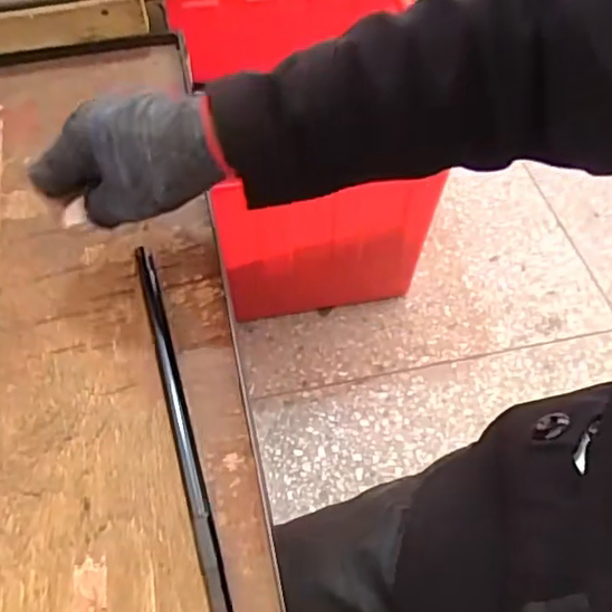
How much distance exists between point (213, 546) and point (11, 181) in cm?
33.8

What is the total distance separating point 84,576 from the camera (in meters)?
0.328

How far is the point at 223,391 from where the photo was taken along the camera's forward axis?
0.393 m

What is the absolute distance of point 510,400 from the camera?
1092mm

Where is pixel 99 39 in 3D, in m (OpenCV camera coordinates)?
(-0.185, -0.238, 0.592)

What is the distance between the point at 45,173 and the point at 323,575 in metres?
0.339

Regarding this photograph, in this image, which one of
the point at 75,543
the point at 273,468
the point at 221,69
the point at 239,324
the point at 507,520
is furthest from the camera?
the point at 221,69

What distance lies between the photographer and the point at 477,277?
126.1cm

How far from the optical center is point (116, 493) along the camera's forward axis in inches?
13.94

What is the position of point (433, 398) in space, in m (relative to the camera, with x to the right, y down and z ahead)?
(0.218, 0.159, 1.098)

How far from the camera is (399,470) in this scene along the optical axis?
1022 millimetres

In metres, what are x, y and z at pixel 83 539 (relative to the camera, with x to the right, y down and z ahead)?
(-0.120, 0.126, 0.339)

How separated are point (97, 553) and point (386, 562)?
214 millimetres

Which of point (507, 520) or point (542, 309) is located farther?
point (542, 309)

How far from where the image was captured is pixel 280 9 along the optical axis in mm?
1231

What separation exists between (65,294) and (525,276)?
1.011 meters

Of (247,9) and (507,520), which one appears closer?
(507,520)

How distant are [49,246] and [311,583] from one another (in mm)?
314

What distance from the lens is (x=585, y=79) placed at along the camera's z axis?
12.08 inches

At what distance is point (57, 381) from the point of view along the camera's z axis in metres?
0.400

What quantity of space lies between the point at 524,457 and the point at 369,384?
0.730 m

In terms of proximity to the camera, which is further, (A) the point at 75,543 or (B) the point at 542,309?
(B) the point at 542,309

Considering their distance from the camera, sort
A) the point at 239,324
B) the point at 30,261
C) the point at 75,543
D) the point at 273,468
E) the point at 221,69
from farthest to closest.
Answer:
the point at 221,69 > the point at 239,324 > the point at 273,468 > the point at 30,261 > the point at 75,543
